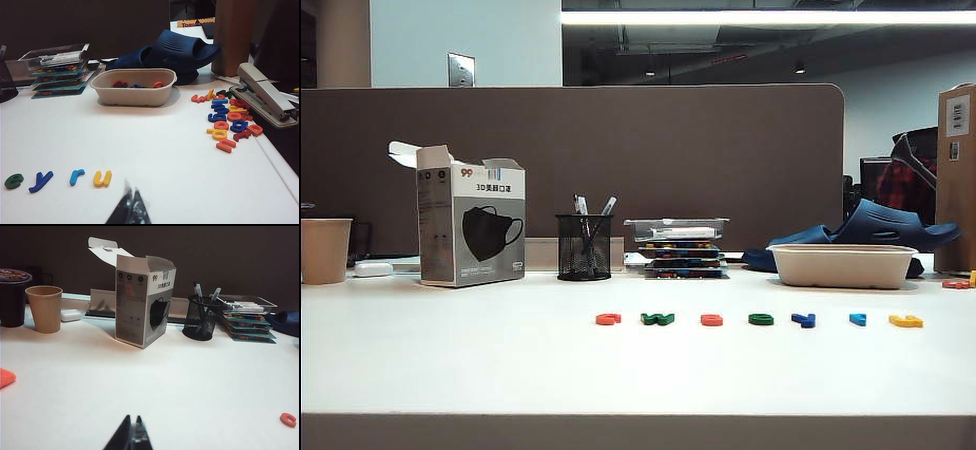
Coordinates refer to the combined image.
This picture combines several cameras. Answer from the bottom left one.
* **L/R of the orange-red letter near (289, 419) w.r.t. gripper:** right
